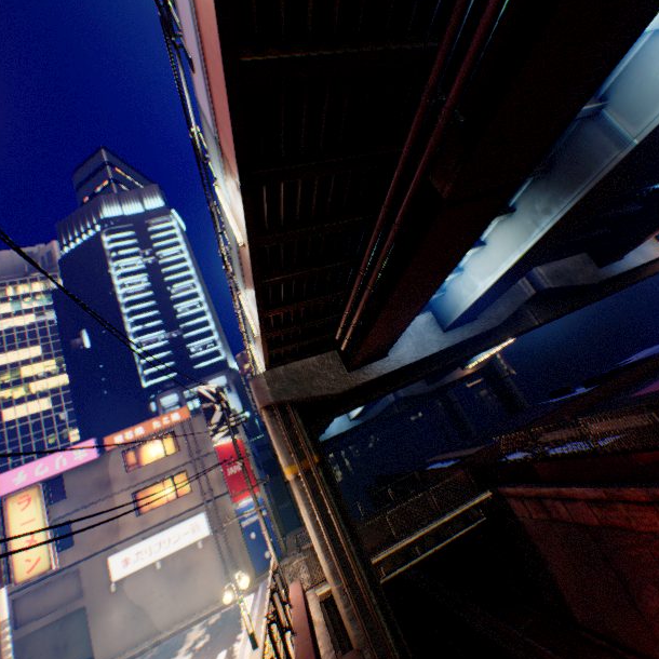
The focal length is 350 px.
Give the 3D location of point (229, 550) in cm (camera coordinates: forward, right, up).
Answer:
(2228, -654, -1449)

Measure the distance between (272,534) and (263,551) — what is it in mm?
1458

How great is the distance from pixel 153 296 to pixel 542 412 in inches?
2319

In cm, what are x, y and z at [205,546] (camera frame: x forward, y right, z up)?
(2251, -819, -1436)

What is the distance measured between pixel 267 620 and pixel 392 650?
8238 mm

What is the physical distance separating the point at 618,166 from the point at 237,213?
369 inches

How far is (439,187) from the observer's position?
21.5 ft

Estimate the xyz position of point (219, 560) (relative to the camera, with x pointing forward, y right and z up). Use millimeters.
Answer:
(22305, -7193, -15156)

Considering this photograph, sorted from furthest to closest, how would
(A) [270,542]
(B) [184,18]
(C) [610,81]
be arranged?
1. (A) [270,542]
2. (C) [610,81]
3. (B) [184,18]

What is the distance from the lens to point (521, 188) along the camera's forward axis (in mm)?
11009

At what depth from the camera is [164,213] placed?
2638 inches

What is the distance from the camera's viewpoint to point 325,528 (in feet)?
44.2

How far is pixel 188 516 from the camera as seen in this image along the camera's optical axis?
2332cm

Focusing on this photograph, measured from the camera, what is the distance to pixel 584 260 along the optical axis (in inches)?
817

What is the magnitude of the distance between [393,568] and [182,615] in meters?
14.1

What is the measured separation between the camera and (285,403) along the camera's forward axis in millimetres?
15352

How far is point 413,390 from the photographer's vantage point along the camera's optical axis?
1718 inches

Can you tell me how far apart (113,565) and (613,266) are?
3566 centimetres

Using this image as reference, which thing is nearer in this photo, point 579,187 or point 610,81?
point 610,81

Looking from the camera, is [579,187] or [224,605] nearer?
[579,187]

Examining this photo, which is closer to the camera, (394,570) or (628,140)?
(628,140)

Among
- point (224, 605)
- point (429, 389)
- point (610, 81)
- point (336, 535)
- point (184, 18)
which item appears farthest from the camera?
point (429, 389)

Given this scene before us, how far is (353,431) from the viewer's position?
42.0m
